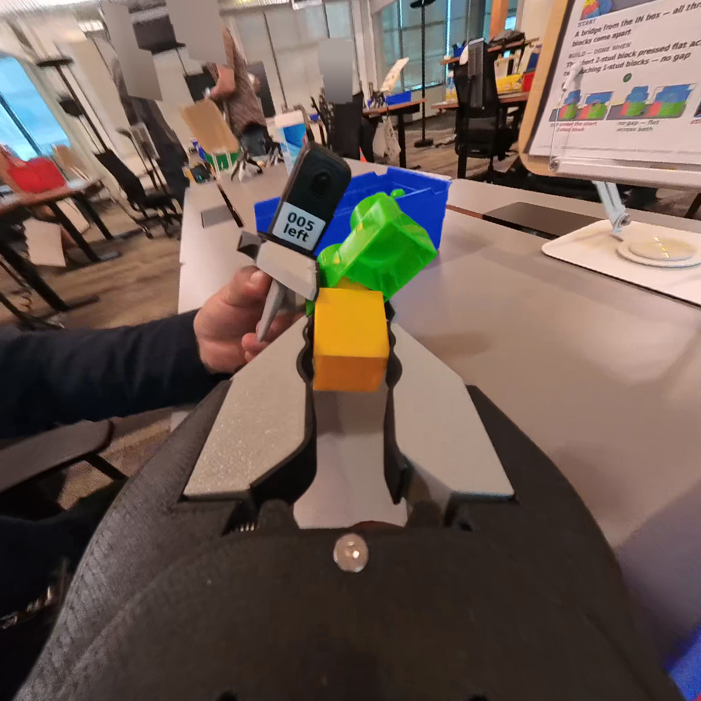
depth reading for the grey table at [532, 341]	31 cm
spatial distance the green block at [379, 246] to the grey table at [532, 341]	25 cm
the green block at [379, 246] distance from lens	13 cm
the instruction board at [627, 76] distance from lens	28 cm
